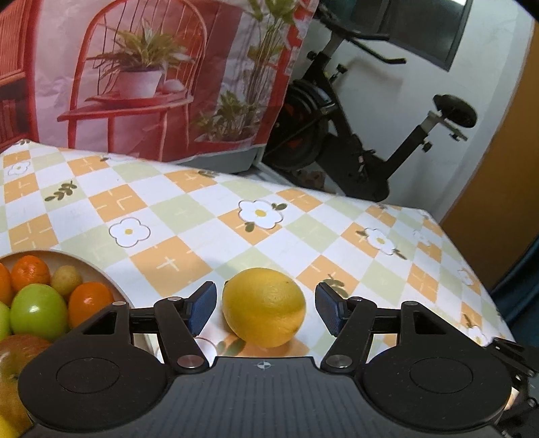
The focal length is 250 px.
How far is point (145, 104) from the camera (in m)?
0.635
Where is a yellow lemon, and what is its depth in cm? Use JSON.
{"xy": [262, 302], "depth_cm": 15.5}
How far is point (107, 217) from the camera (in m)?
0.228
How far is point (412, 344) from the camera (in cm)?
6.1
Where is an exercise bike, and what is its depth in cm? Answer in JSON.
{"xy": [300, 140], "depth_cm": 121.9}
